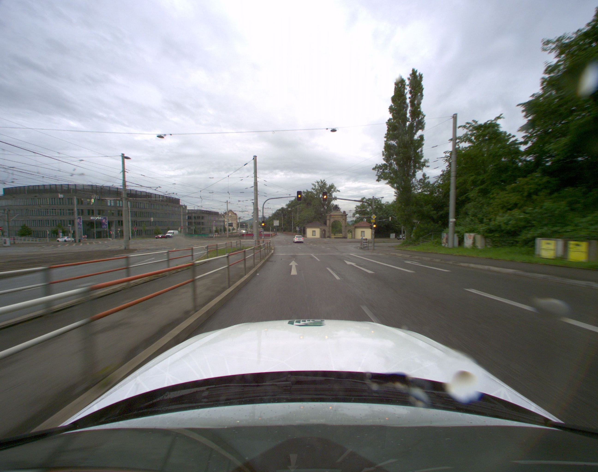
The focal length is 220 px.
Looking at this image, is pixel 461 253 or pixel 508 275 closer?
pixel 508 275

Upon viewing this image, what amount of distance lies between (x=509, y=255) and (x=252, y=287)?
1395 centimetres

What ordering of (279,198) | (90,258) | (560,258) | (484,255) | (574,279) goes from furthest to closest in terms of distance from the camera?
(279,198), (90,258), (484,255), (560,258), (574,279)

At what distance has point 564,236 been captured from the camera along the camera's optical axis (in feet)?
36.4

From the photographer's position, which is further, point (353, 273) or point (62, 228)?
point (62, 228)

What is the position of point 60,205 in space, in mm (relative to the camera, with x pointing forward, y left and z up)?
(75656, 82010, 9817)

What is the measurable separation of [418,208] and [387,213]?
1689 inches

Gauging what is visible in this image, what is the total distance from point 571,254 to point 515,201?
8.71 meters

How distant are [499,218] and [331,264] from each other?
11663 millimetres

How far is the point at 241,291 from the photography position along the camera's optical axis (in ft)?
21.3

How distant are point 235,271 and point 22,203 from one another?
117 meters

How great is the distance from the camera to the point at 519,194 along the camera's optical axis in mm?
17205

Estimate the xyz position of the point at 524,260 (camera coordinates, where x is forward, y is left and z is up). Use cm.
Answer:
(1051, -1041, -119)

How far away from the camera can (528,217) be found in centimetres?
1536

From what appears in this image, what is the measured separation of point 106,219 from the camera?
78383 mm

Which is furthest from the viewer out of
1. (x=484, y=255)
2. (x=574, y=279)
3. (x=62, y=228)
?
(x=62, y=228)

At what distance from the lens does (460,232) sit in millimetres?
19392

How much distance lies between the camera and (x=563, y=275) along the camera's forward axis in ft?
24.2

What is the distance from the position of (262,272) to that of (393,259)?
9208 millimetres

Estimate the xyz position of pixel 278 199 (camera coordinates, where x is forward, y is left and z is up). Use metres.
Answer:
(23.73, 2.59, 3.72)

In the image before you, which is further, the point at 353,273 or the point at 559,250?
the point at 559,250

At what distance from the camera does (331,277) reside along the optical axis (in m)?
8.55

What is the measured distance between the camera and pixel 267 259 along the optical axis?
13866 millimetres
